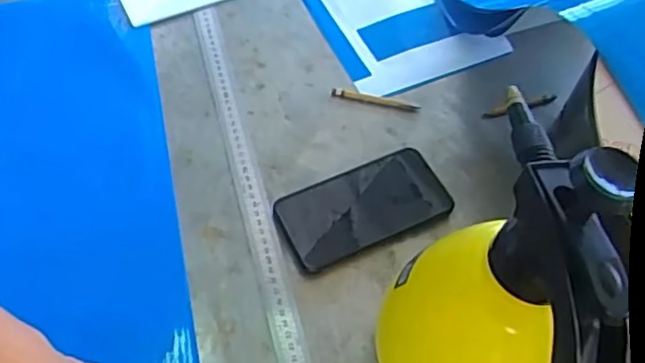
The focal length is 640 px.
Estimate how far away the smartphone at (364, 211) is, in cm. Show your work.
Edge pixels: (285, 242), (436, 176)
Real size across the view ≈ 16.1 cm
Size in the image = √((436 − 285)² + (242 − 176)²) = 165 px
Distance from the camera = focal length × real size / size in the image = 640 × 16.1 / 165 = 62.4 cm
